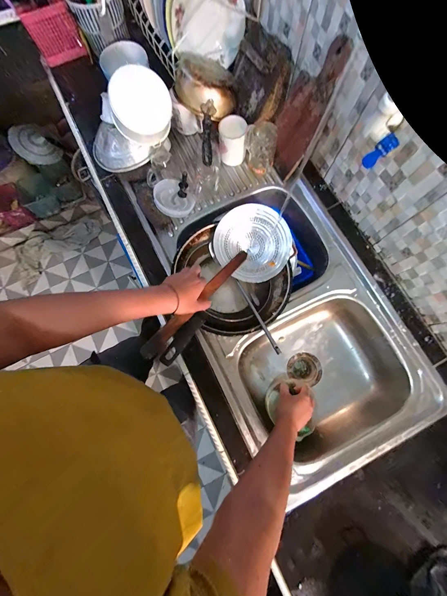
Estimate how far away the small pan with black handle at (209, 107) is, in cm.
63.3
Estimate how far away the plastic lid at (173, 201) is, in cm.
68.9
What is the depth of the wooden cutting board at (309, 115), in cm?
60.9
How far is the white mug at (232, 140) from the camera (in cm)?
69.6
